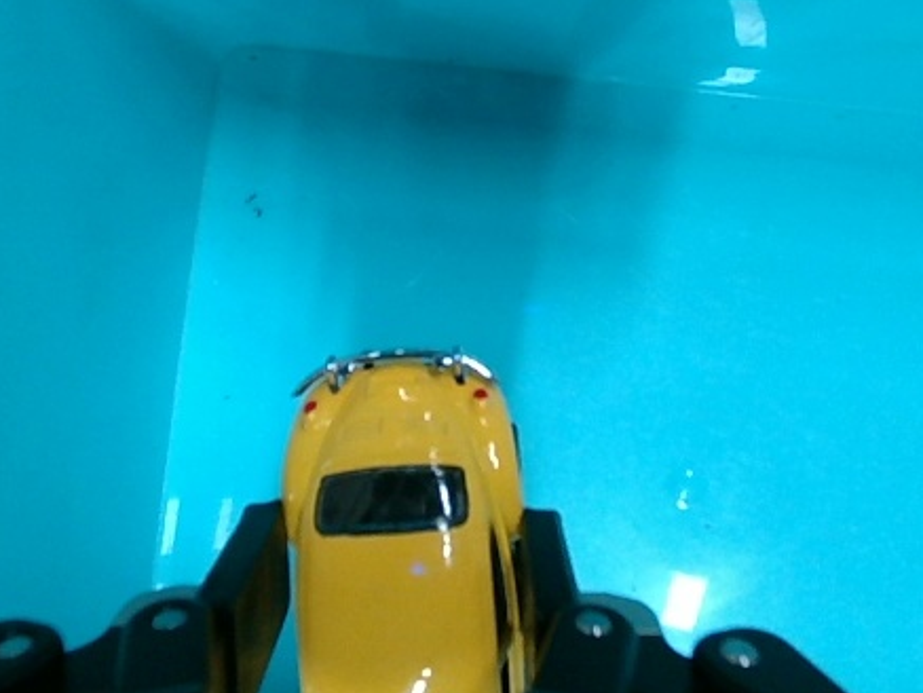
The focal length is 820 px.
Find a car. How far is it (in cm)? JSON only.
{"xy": [404, 560], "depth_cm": 13.8}
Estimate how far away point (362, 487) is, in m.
0.14
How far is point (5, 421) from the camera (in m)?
0.16
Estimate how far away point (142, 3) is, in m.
0.20
